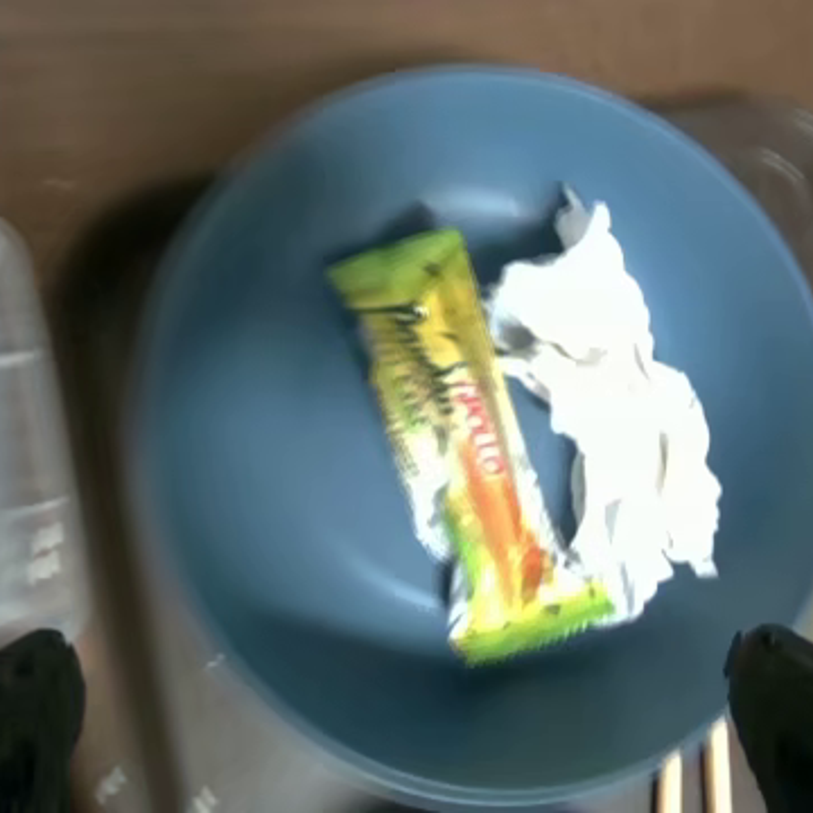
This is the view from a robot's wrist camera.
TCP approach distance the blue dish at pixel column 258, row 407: 0.128 m
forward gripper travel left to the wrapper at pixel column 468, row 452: 0.119 m
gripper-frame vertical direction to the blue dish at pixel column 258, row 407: Down
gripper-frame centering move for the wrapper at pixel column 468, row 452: Right by 0.021 m, down by 0.036 m
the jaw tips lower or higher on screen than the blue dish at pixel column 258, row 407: Lower
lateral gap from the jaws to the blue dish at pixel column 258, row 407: Left by 0.042 m
